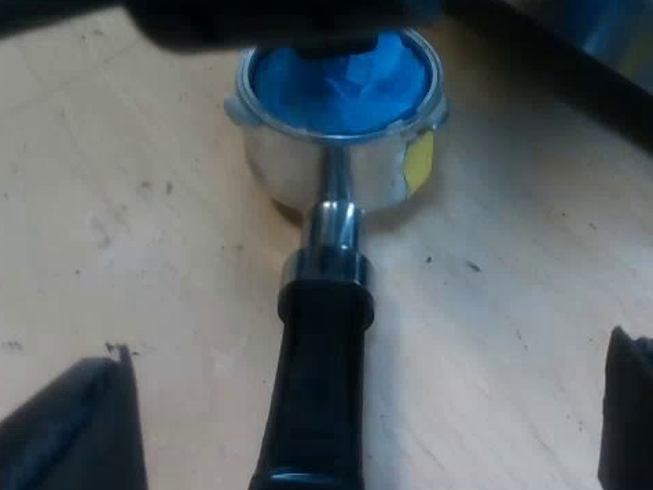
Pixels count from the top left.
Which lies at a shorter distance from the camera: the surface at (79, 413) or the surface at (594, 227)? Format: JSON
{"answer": "surface at (79, 413)"}
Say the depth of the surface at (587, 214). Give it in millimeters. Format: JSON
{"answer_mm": 261}
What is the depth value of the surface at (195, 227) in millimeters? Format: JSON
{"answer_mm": 256}
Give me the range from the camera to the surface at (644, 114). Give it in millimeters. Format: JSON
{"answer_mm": 277}
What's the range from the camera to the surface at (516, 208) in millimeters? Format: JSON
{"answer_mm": 262}
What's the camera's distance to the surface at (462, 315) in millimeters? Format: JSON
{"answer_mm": 239}
